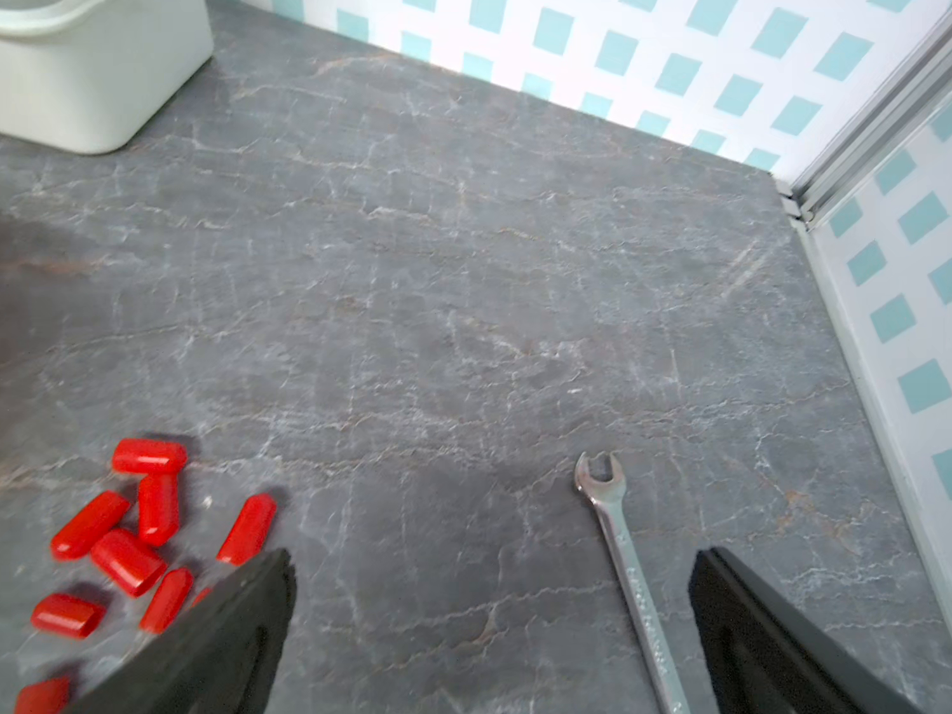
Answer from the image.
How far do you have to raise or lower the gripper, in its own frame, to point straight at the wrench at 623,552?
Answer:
down: 3.1 in
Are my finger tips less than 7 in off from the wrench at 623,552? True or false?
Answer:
true
